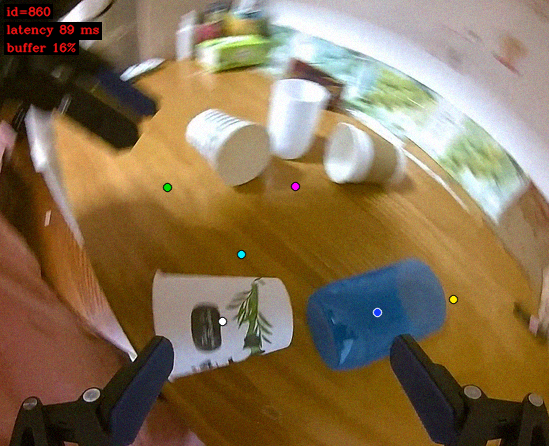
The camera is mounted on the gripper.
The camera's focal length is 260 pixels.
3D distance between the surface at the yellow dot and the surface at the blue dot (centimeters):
15.3
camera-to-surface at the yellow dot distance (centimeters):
23.8
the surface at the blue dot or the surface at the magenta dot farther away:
surface at the magenta dot
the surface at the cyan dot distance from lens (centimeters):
23.8
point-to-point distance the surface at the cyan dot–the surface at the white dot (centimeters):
9.6
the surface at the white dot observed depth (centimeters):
14.7
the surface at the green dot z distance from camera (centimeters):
27.8
